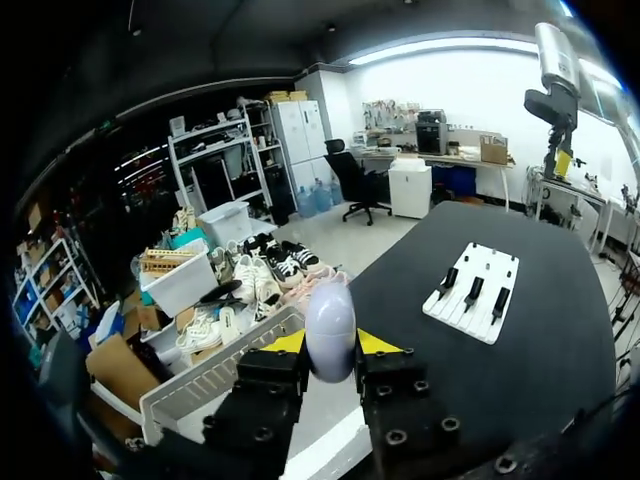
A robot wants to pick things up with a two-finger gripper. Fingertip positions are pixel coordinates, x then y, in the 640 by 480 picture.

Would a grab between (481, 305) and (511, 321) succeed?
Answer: Yes

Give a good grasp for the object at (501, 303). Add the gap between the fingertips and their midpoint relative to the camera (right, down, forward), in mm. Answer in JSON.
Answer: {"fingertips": [[488, 305], [507, 312]], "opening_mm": 43, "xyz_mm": [302, 106, 294]}

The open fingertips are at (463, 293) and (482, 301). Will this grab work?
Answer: Yes

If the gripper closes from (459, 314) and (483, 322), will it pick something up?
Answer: No

